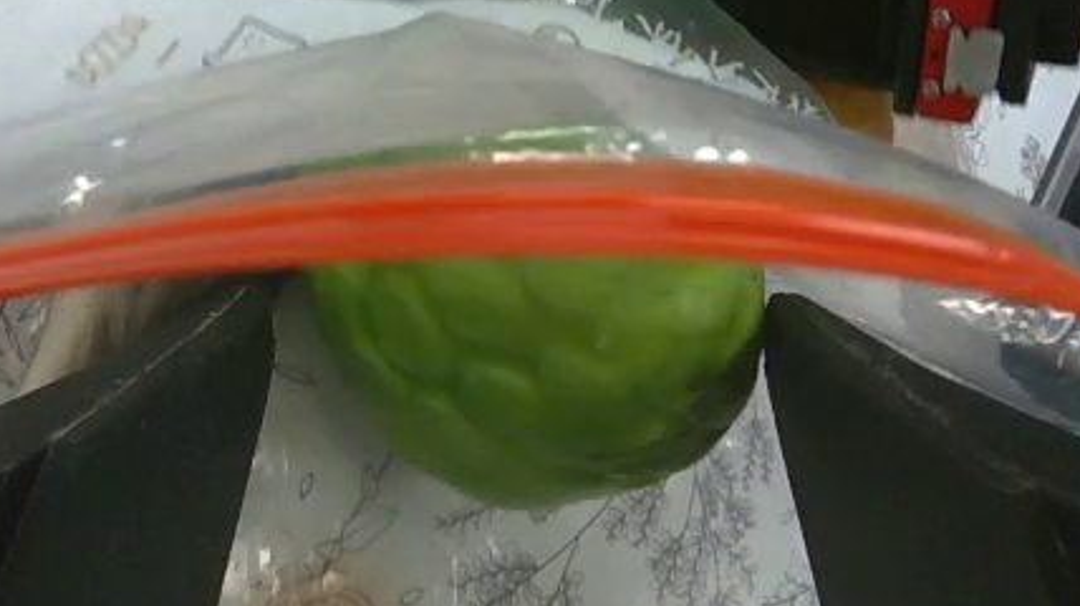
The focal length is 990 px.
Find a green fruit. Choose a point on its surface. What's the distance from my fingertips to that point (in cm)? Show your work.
Where the fingertips would meet: at (516, 316), depth ≈ 14.9 cm
Green fruit: at (541, 382), depth ≈ 12.8 cm
Forward = object depth - fingertip depth = 12.8 - 14.9 = -2.1 cm
Right of the fingertips ≈ 0.3 cm
Down from the fingertips ≈ 0.6 cm
Straight-line distance = √(forward² + right² + down²) = √((-2.1)² + 0.3² + 0.6²) = 2.2 cm
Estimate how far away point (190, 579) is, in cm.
11.5
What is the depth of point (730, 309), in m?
0.13
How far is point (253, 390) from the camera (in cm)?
14.1
